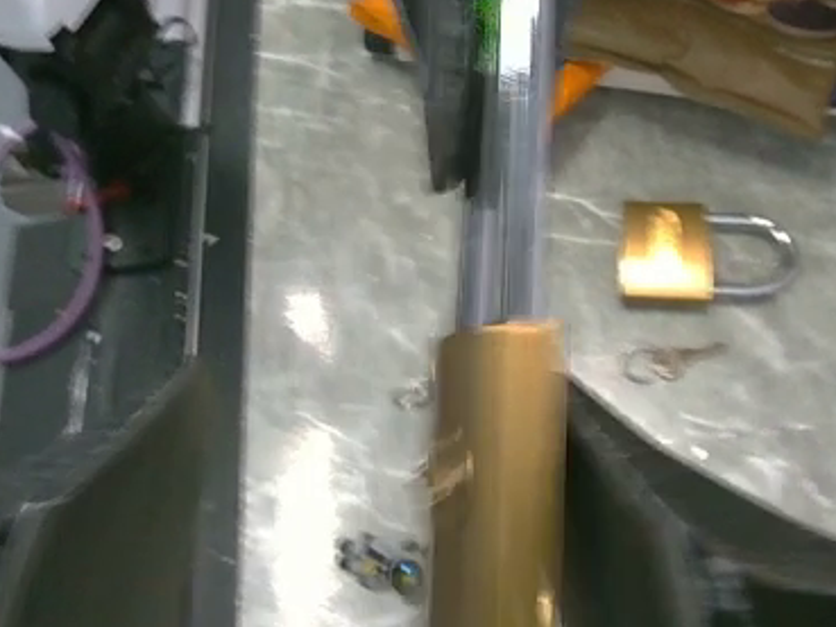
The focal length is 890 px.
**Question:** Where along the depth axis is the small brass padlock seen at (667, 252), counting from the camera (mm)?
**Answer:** roughly 524 millimeters

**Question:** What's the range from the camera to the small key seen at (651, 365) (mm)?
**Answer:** roughly 509 millimeters

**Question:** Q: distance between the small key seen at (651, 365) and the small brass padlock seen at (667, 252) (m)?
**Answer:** roughly 0.068 meters

